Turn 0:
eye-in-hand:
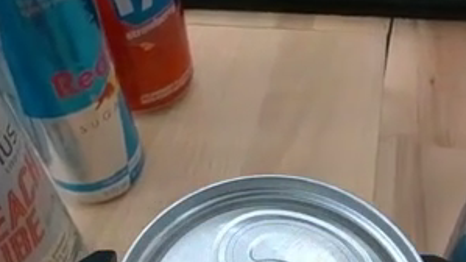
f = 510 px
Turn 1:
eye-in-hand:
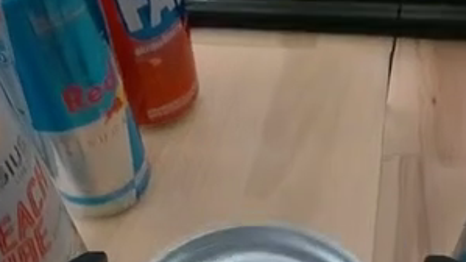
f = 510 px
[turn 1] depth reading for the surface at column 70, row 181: 25.2 cm.
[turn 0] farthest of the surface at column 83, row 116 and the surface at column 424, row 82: The surface at column 424, row 82.
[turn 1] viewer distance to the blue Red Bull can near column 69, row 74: 21.3 cm.
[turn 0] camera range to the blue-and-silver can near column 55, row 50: 20.6 cm.
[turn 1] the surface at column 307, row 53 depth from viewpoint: 37.3 cm.
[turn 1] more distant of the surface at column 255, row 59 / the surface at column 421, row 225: The surface at column 255, row 59.
